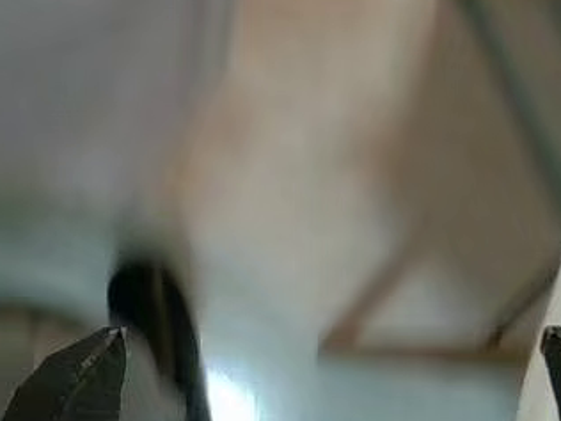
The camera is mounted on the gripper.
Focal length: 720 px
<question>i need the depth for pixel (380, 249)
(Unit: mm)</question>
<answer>598</answer>
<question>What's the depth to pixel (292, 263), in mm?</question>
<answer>598</answer>
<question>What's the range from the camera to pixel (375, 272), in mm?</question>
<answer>599</answer>
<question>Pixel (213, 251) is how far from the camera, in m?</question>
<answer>0.592</answer>
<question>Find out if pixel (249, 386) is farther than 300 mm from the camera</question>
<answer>yes</answer>
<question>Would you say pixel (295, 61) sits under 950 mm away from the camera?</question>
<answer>yes</answer>
